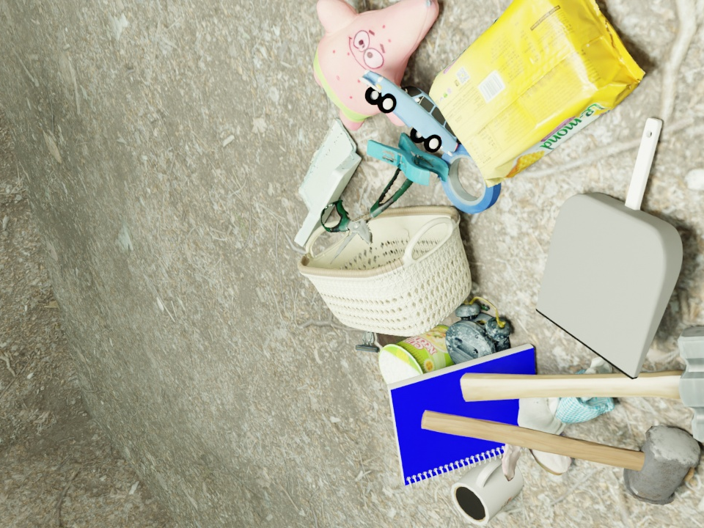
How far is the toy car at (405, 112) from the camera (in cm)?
84.0
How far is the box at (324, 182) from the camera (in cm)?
109.2
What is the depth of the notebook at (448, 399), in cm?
94.0
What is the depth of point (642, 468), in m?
0.79
